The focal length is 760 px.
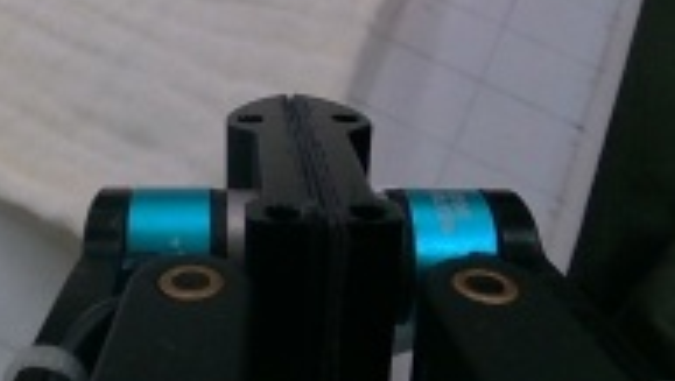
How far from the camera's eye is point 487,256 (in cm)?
8.0

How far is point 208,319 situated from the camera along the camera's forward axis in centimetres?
6.7

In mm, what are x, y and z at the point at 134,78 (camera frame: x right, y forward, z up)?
(-44, 157, 24)

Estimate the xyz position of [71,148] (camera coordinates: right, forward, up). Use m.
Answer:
(-0.053, 0.146, 0.008)

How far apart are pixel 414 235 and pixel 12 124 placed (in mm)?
96

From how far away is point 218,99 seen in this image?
160 millimetres

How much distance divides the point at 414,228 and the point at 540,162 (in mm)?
89

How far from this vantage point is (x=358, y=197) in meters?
0.09

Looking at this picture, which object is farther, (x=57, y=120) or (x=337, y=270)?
(x=57, y=120)

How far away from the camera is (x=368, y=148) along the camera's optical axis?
110 mm

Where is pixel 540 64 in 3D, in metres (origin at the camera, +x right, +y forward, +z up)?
(0.046, 0.185, 0.030)

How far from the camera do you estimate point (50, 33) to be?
15.9 centimetres

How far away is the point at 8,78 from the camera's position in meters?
0.15

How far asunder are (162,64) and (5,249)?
53mm

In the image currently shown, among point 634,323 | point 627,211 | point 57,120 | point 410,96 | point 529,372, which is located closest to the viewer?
point 529,372

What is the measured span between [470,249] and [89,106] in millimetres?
95

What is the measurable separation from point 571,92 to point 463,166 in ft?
0.12

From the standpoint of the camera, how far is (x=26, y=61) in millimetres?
154

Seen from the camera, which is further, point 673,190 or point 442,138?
point 673,190

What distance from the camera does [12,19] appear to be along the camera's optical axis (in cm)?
15.8

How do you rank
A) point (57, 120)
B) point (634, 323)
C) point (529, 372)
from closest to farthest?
point (529, 372), point (57, 120), point (634, 323)

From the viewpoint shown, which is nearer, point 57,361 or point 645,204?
point 57,361

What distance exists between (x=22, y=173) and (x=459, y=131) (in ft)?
0.30
